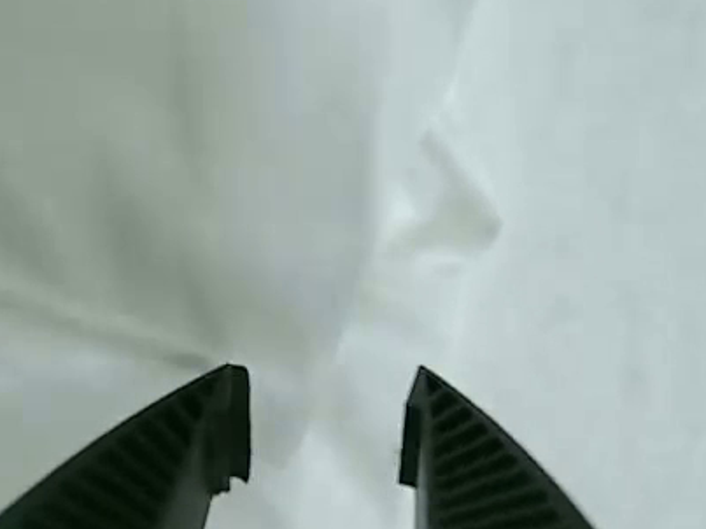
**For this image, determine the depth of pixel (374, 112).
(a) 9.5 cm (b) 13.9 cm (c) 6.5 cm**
b

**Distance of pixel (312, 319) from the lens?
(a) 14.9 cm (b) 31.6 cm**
a

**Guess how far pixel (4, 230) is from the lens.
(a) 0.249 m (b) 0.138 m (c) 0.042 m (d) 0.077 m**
b

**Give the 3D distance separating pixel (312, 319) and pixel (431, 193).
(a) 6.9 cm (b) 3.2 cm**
b

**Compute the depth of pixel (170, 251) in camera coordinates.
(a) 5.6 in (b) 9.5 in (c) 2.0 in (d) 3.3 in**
a

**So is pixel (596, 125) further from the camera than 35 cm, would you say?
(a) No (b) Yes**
a

